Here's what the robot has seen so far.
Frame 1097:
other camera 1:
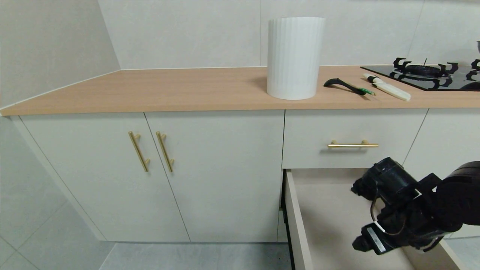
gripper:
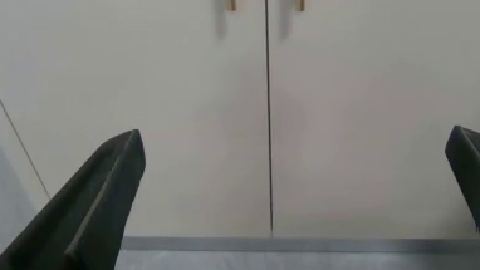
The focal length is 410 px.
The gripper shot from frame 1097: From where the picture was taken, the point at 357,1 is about 48.8 cm away.
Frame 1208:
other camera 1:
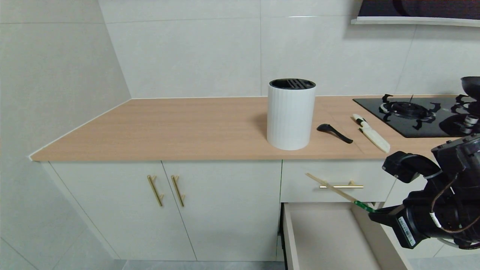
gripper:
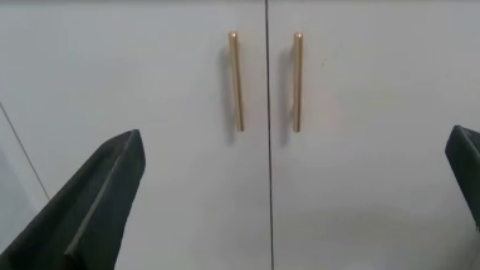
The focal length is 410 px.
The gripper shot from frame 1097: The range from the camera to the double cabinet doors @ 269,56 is 54.3 cm.
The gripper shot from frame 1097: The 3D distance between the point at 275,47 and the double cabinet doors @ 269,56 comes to 1.5 cm.
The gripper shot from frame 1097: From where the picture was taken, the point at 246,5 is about 50.4 cm away.
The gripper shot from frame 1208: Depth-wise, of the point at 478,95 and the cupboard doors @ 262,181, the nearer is the point at 478,95.
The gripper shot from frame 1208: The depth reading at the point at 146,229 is 76.0 cm.
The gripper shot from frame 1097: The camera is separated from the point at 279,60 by 54.5 cm.
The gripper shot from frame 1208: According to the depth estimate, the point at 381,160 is 62.2 cm from the camera.
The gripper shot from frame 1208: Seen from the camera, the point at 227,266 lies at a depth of 82.4 cm.
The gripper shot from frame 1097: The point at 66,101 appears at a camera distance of 60.7 cm.
